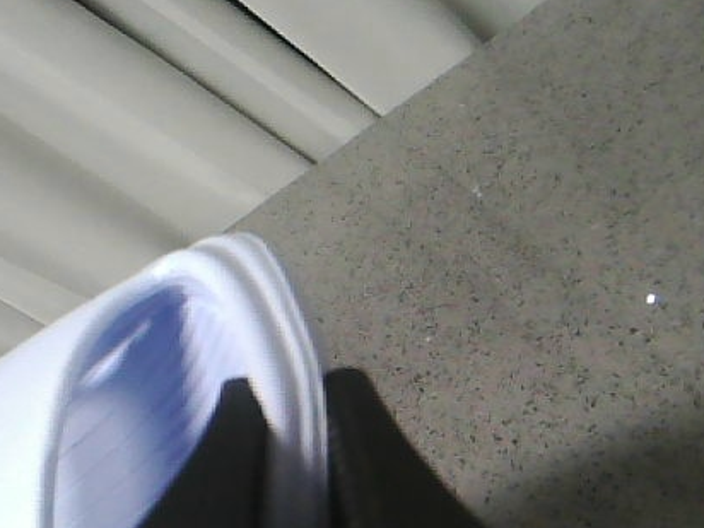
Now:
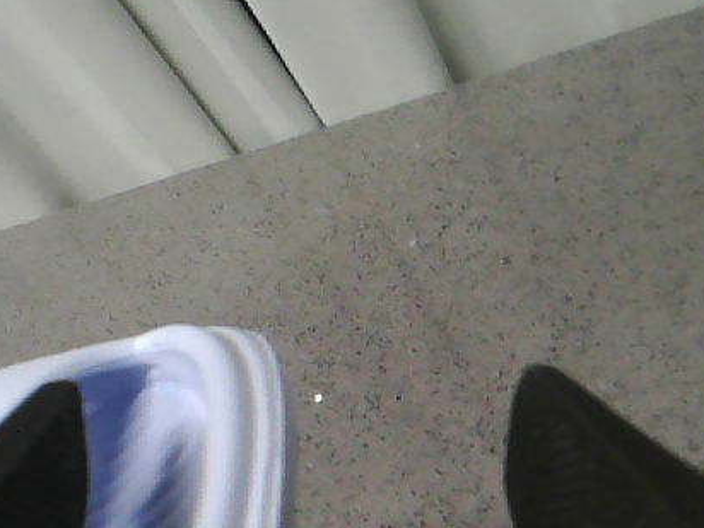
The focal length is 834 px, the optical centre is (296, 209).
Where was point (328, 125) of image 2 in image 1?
[384, 114]
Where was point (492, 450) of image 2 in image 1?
[578, 333]
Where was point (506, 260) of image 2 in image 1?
[557, 177]
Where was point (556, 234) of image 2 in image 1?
[593, 142]
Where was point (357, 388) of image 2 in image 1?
[458, 321]
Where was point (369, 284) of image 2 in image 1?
[448, 234]
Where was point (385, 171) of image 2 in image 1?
[439, 137]
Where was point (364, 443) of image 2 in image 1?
[474, 362]
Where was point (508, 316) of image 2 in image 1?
[568, 223]
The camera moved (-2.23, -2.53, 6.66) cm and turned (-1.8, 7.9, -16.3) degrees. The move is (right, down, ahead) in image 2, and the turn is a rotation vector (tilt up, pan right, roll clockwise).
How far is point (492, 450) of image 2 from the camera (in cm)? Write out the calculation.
Same point in image 1: (578, 333)
Lens distortion: small
Without the rotation = (578, 333) rotated by (1.8, -7.9, 16.3) degrees = (415, 358)
Disparity in y = 358 − 450 = -92 px
Pixels from centre = 358 − 209 = 149 px
Depth = (focal length × move down − pixels from centre × move ahead) ÷ disparity = (834 × (-2.53) − 149 × 6.66) ÷ (-92) = (-2110.02 − 992.34) ÷ (-92) = -3102.36 ÷ (-92) = 33.7 cm
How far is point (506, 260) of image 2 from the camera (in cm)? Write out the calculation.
Same point in image 1: (557, 177)
Lens distortion: small
Without the rotation = (557, 177) rotated by (1.8, -7.9, 16.3) degrees = (439, 209)
Disparity in x = 439 − 506 = -67 px
Pixels from centre = 439 − 296 = 143 px
Depth = (focal length × move right − pixels from centre × move ahead) ÷ disparity = (834 × (-2.23) − 143 × 6.66) ÷ (-67) = (-1859.82 − 952.38) ÷ (-67) = -2812.2 ÷ (-67) = 42.0 cm
